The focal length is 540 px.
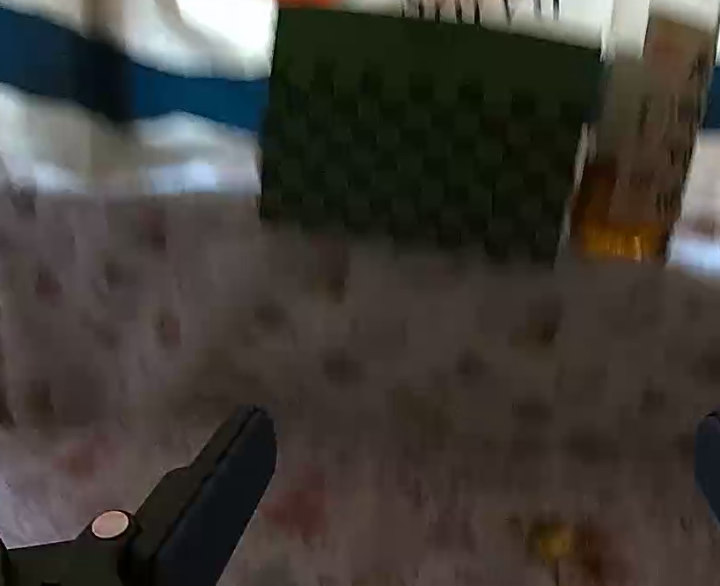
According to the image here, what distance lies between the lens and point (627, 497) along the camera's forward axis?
1.016ft

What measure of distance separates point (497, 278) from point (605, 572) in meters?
0.19

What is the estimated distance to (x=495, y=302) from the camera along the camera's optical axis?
31.8 cm

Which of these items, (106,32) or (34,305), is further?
(34,305)

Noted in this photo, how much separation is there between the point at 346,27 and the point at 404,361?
204 millimetres

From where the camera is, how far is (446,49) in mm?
250

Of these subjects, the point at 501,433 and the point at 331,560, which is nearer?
the point at 331,560

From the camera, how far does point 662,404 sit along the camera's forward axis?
33.0 cm

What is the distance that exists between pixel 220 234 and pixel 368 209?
10.6 centimetres

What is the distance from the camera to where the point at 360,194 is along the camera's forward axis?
0.29 meters

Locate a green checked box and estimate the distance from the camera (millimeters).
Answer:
[422, 129], 270 millimeters

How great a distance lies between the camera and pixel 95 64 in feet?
1.07

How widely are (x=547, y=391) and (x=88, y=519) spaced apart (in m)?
0.30

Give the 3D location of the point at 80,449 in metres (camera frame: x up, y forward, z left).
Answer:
(-0.114, 0.350, 0.211)

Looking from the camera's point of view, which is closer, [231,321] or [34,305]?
[231,321]

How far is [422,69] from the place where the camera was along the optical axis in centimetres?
25.7

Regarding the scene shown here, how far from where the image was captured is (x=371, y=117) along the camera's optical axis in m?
0.27

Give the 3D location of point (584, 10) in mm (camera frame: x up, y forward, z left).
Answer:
(195, 310, -146)
